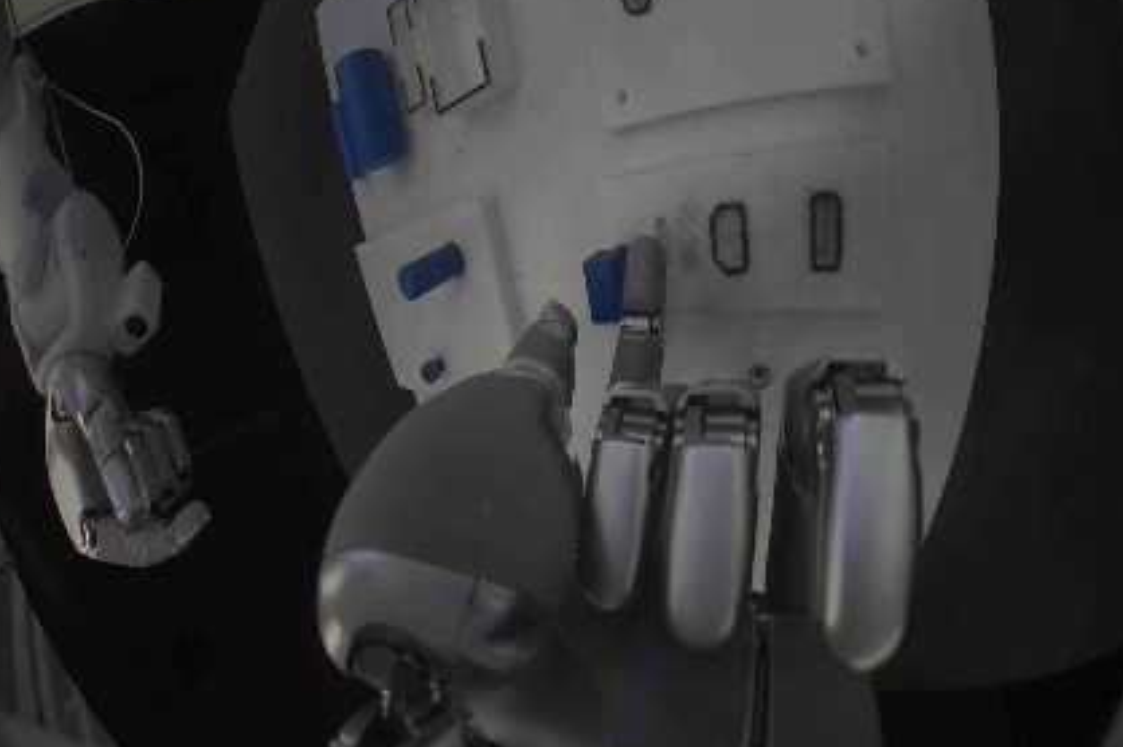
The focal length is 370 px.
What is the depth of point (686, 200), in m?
0.136
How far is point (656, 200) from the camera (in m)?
0.142
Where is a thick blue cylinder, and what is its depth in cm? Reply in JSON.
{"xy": [444, 264], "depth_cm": 19.6}
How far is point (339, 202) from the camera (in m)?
0.295
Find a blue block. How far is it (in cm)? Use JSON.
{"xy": [369, 124], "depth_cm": 19.0}
